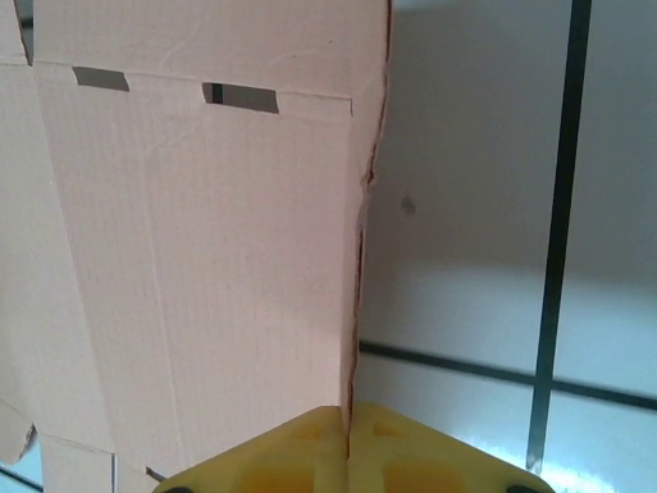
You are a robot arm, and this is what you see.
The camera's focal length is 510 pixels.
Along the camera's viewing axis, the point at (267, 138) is 12.9 cm out.
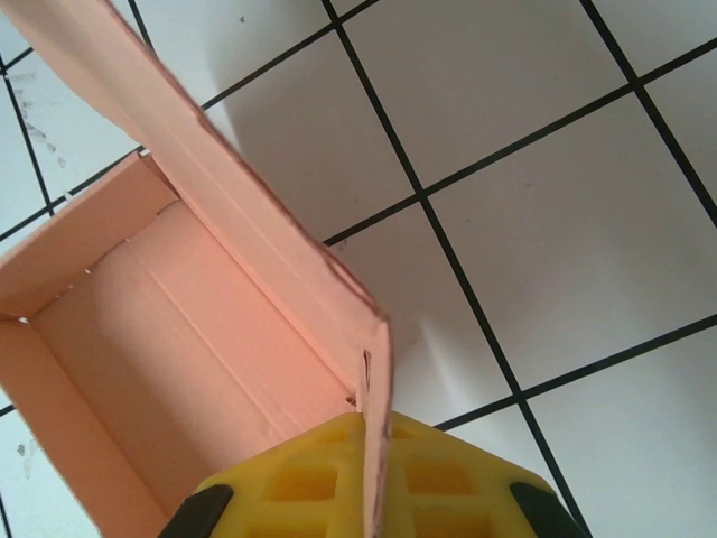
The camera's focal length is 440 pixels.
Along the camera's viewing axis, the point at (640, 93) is 18.4 cm out.
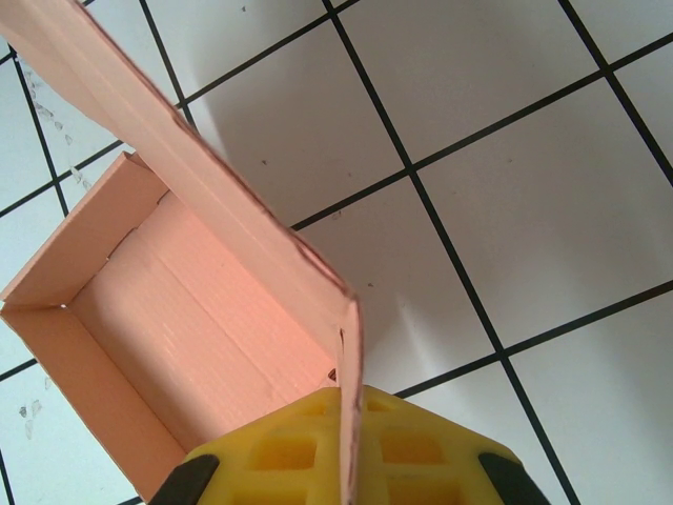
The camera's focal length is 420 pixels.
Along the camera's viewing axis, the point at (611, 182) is 18.8 cm out.
